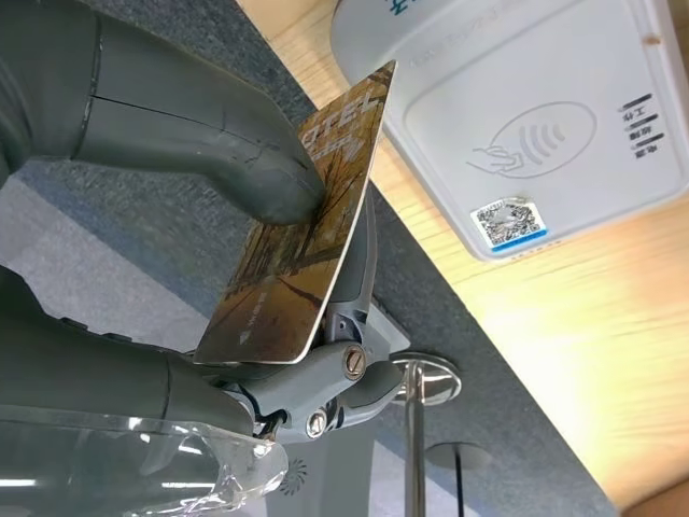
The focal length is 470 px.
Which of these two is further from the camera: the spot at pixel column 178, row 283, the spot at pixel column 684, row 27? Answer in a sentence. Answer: Between the spot at pixel column 178, row 283 and the spot at pixel column 684, row 27, the object deeper in the scene is the spot at pixel column 178, row 283.
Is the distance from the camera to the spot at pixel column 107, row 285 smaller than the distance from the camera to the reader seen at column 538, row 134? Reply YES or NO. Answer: NO.
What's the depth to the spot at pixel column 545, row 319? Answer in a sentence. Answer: The range from the camera to the spot at pixel column 545, row 319 is 279 mm.
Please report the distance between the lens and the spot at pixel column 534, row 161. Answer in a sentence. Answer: From the look of it, the spot at pixel column 534, row 161 is 174 mm from the camera.
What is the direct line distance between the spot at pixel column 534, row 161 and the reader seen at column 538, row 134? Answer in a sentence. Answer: distance from the spot at pixel column 534, row 161 to the reader seen at column 538, row 134 is roughly 11 mm
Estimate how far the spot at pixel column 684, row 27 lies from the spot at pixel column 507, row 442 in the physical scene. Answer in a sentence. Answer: The direct distance between the spot at pixel column 507, row 442 and the spot at pixel column 684, row 27 works out to 2155 mm.
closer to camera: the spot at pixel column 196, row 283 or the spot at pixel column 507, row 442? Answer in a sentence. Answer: Looking at the spot at pixel column 196, row 283 and the spot at pixel column 507, row 442, what sits nearer the lens is the spot at pixel column 196, row 283.
